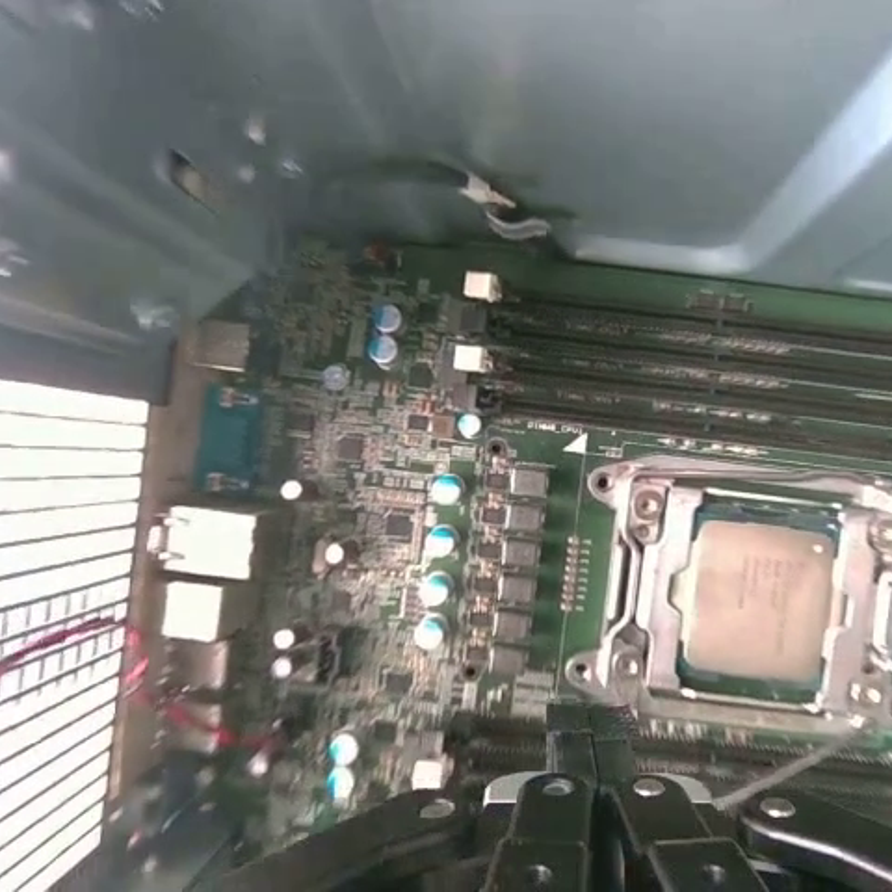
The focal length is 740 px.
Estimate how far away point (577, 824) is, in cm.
10.3
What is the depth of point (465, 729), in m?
0.211
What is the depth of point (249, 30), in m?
0.117
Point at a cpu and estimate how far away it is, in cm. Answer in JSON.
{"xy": [759, 601], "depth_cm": 21.1}
